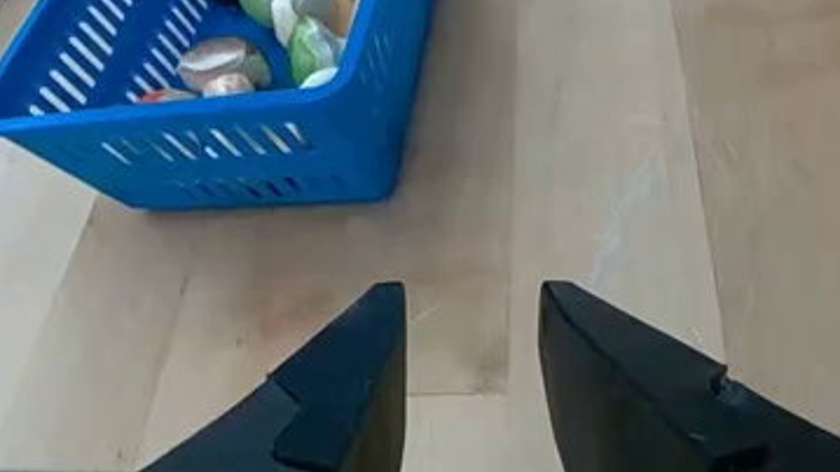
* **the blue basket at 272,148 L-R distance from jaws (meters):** left: 0.045
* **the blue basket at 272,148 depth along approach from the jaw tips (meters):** 0.085
